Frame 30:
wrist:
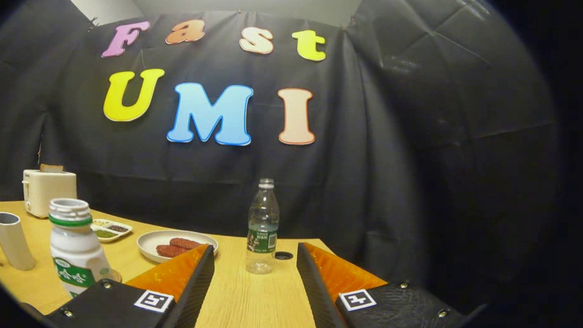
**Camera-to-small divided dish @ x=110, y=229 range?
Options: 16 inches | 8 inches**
16 inches

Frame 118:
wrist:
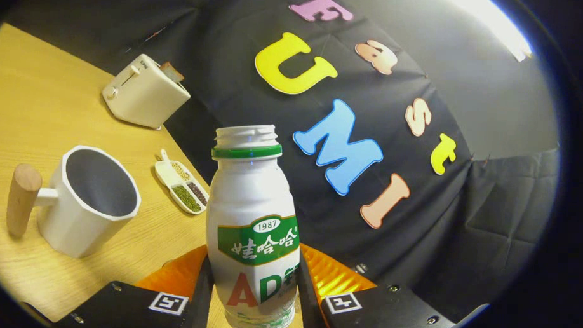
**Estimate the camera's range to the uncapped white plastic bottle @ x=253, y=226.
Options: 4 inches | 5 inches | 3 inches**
4 inches

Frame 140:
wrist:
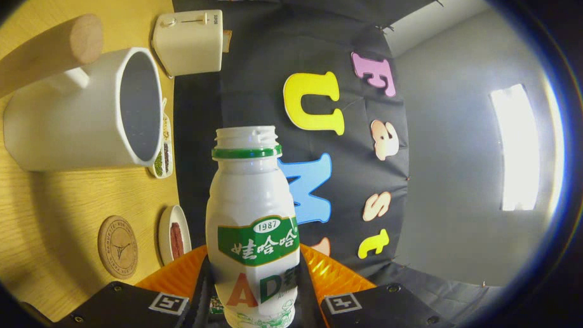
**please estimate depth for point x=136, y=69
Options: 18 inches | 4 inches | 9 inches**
4 inches

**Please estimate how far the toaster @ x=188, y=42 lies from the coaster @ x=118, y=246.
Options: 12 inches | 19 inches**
19 inches

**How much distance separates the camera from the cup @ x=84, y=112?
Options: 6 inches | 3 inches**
3 inches

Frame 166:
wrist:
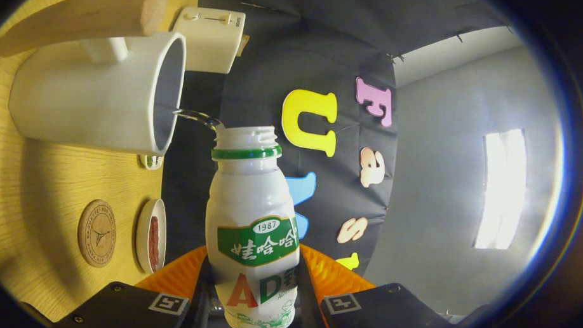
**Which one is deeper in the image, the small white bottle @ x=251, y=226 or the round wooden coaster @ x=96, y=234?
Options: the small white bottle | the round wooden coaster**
the round wooden coaster

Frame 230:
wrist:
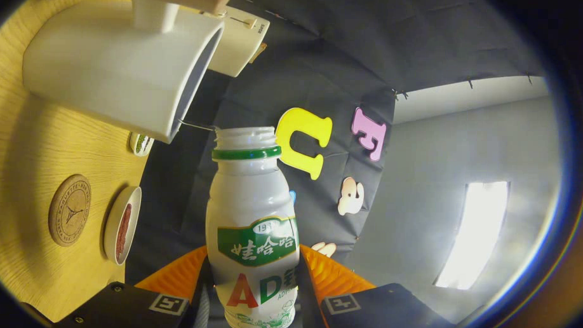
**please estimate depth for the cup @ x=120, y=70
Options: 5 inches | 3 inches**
3 inches

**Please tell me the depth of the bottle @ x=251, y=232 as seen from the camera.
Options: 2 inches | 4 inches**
4 inches

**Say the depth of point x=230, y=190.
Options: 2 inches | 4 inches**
4 inches

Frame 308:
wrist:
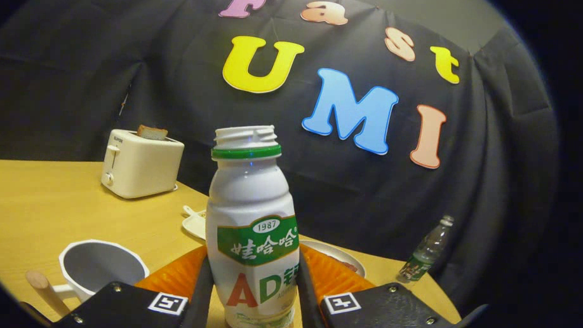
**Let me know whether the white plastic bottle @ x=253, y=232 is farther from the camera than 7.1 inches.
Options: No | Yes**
No

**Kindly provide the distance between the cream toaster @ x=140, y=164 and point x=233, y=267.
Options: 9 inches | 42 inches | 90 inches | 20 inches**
20 inches

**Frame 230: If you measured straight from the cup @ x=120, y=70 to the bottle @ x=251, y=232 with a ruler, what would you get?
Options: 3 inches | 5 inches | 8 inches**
5 inches

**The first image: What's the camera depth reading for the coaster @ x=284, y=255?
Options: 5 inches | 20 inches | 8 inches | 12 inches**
20 inches

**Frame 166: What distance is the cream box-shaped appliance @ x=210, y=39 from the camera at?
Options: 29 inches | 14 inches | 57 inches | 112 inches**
14 inches

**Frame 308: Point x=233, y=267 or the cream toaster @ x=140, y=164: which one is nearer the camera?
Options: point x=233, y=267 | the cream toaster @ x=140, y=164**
point x=233, y=267

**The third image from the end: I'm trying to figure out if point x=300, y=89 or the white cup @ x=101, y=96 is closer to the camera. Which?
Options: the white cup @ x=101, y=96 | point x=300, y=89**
the white cup @ x=101, y=96

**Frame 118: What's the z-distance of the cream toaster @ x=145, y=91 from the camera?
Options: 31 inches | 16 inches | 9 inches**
16 inches

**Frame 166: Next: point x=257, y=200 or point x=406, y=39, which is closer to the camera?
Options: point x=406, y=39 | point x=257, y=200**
point x=257, y=200

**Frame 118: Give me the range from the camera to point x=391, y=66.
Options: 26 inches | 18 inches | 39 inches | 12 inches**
39 inches

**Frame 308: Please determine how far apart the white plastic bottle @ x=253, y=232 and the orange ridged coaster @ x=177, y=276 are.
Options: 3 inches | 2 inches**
2 inches

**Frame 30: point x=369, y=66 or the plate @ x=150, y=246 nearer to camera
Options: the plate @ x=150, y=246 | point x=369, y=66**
the plate @ x=150, y=246

